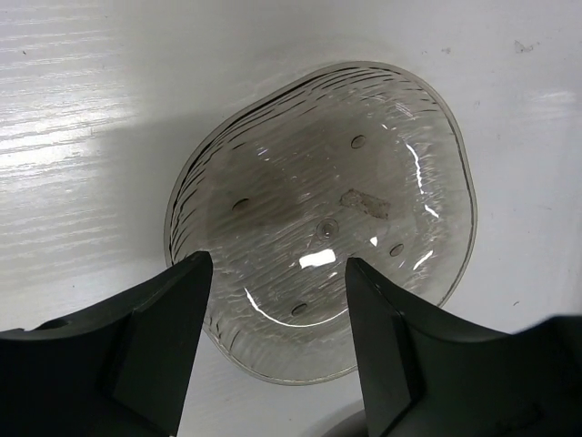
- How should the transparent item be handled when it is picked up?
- Gently, by its rim
- how much left or right till im lined up with the point at (318, 209)
Answer in millimetres.
- right 19 mm
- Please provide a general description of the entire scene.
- A clear, rounded dish or lid with an irregular outline rests on a glossy white surface with a faint grain. Two dark gripper fingers extend into view from the lower edge of the picture. Light reflects from both the surface and the object.
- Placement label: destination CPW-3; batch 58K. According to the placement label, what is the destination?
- CPW-3
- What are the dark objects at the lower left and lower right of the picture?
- Gripper fingers
